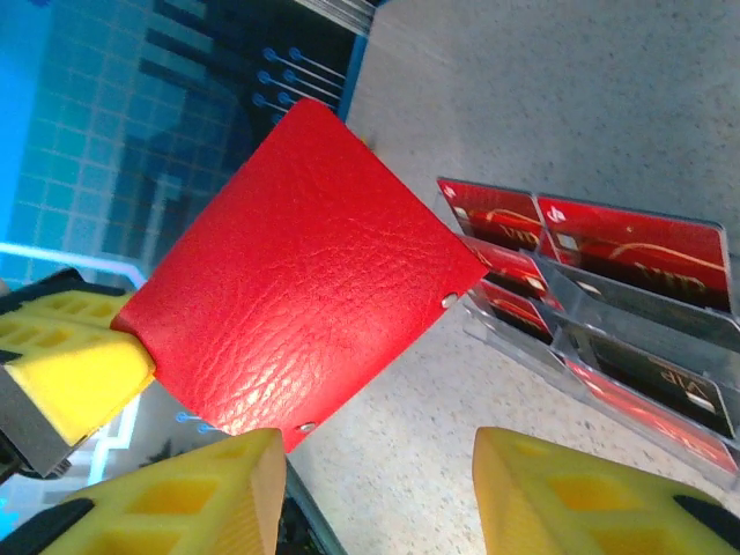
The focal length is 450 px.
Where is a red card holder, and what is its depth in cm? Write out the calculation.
Position in the image: (315, 268)
Edges: (179, 400), (398, 180)
Size in pixels = √((398 − 179)² + (400 − 180)²) = 310 px
True size ≈ 10.4 cm
Depth = focal length × true size / size in pixels = 450 × 10.4 / 310 = 15.1 cm
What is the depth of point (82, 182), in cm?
62.7
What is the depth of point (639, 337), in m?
0.24
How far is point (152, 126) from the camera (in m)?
0.66
